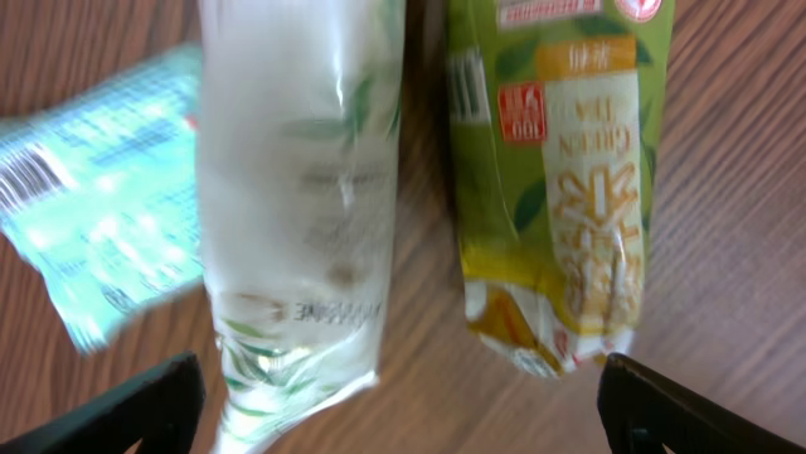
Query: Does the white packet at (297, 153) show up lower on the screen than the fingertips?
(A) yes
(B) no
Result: B
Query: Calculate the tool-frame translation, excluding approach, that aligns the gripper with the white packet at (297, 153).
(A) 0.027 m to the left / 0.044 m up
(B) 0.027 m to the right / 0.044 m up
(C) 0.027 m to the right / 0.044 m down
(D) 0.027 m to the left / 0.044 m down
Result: A
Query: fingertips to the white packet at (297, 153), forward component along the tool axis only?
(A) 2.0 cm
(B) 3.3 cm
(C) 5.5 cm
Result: B
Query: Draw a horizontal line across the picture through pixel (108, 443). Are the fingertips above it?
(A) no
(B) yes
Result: B
